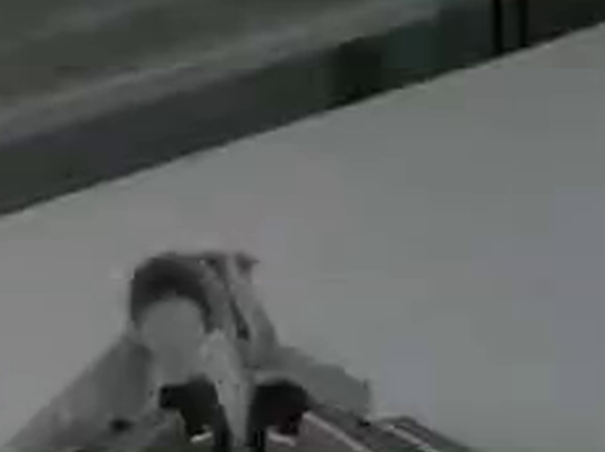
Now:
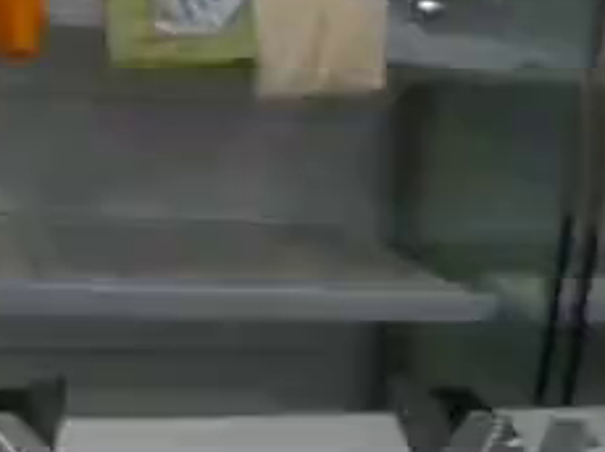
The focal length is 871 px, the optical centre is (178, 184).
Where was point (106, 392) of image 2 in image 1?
hidden
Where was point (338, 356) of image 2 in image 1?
[314, 95]
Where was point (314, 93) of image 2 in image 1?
out of view
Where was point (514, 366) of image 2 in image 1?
[474, 50]
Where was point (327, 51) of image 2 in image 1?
out of view
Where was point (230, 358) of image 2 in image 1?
[215, 129]
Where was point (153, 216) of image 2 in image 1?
[103, 19]
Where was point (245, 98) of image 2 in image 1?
out of view
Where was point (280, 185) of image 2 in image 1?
out of view
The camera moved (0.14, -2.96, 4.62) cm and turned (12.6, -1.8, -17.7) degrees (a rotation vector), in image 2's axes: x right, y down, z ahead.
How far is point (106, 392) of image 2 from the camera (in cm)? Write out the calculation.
Match in image 1: hidden, so can't triangulate
Depth by eye ≈ 150.0 cm
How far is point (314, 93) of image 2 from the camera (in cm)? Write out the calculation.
Match in image 1: out of view, so can't triangulate
Depth by eye ≈ 114.5 cm
